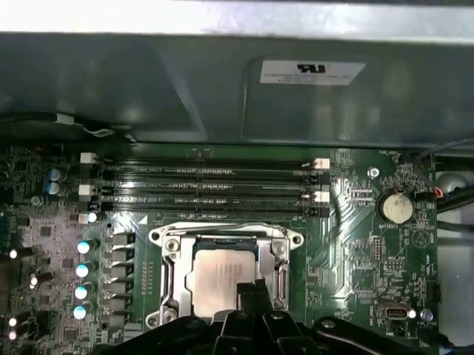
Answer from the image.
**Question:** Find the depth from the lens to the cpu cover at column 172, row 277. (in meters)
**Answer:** The cpu cover at column 172, row 277 is at a depth of 0.190 meters.

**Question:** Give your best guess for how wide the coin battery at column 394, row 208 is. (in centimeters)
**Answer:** The physical width of the coin battery at column 394, row 208 comes out to 2.3 centimeters.

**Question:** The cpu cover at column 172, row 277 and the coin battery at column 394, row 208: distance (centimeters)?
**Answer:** Taking depth into account, the cpu cover at column 172, row 277 and the coin battery at column 394, row 208 are 15.3 centimeters apart.

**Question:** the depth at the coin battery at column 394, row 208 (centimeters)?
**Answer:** The distance from the camera to the coin battery at column 394, row 208 is 19.3 centimeters.

